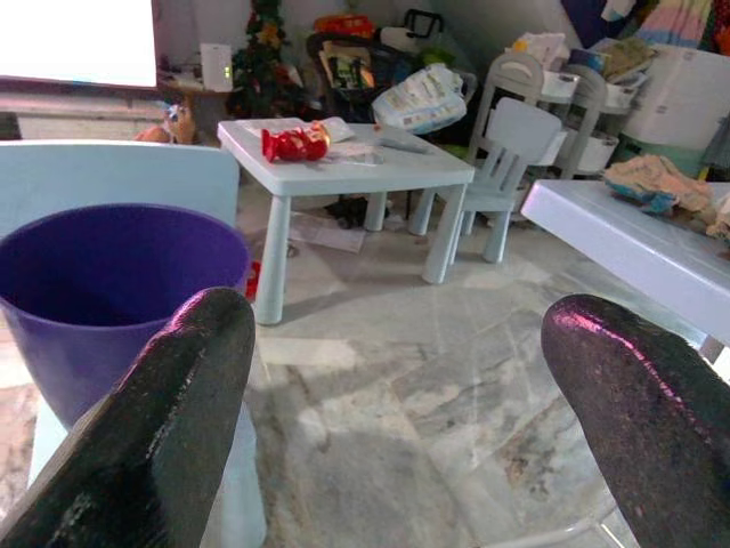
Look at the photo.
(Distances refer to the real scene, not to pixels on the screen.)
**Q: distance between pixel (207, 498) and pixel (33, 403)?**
118.7 cm

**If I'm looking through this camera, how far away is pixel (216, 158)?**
76.4 cm

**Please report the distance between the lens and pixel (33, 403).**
100.3 cm

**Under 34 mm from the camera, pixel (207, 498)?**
No

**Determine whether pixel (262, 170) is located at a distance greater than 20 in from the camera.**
Yes

